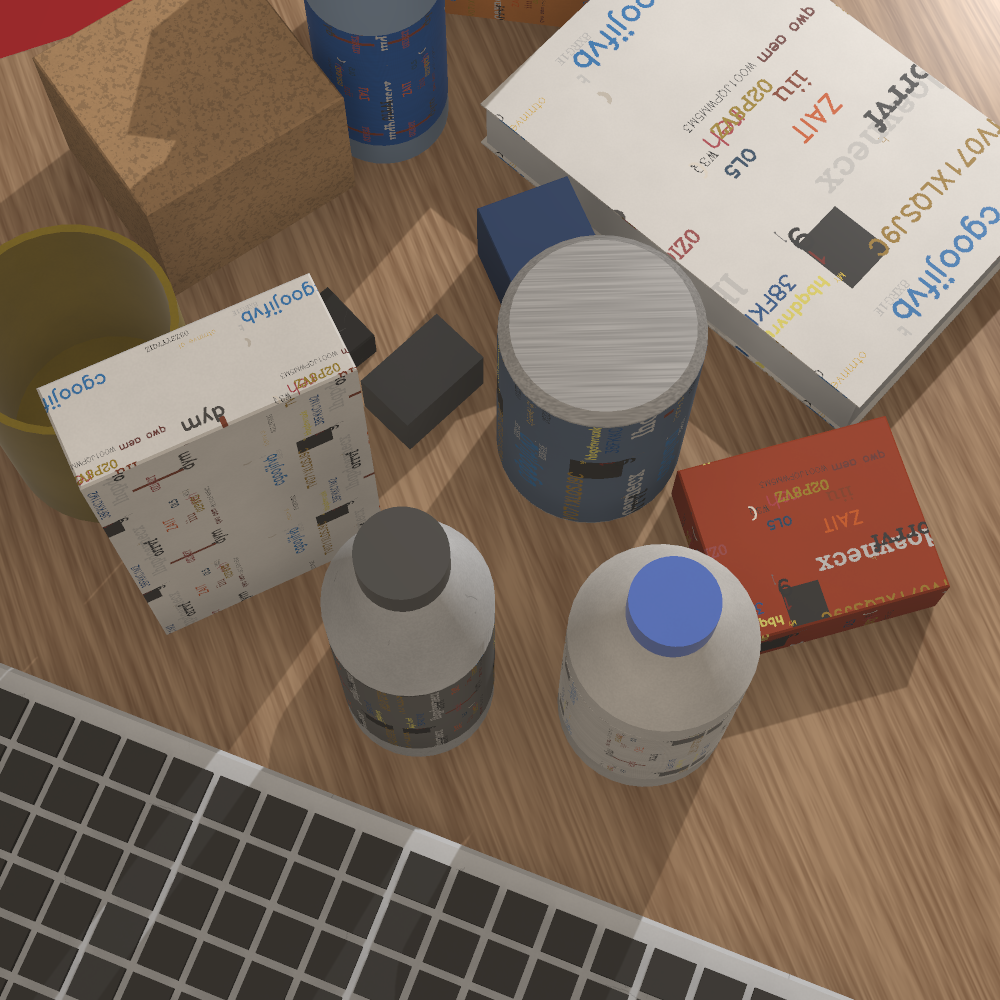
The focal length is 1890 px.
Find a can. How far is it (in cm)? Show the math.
Pixel: (596, 376)
Endpoints: (497, 377), (698, 380)
Apparent size = √((698 - 497)² + (380 - 377)²) = 201 px
True size ≈ 7.1 cm
Depth = focal length · true size / apparent size = 1890 · 7.1 / 201 = 66.8 cm
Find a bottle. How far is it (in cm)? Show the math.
Pixel: (655, 663)
Endpoints: (568, 622), (737, 707)
Apparent size = √((737 - 568)² + (707 - 622)²) = 189 px
True size ≈ 6.3 cm
Depth = focal length · true size / apparent size = 1890 · 6.3 / 189 = 63.0 cm
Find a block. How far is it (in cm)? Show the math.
Pixel: (423, 381)
Endpoints: (380, 419), (466, 342)
Apparent size = √((466 - 380)² + (419 - 342)²) = 115 px
True size ≈ 4.6 cm
Depth = focal length · true size / apparent size = 1890 · 4.6 / 115 = 75.6 cm
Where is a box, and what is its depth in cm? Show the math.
Pixel: (222, 451)
Endpoints: (95, 514), (361, 399)
Apparent size = √((361 - 95)² + (514 - 399)²) = 290 px
True size ≈ 9.3 cm
Depth = focal length · true size / apparent size = 1890 · 9.3 / 290 = 60.6 cm
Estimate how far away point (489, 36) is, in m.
0.827
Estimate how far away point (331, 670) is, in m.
0.730
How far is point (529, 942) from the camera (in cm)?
67.9
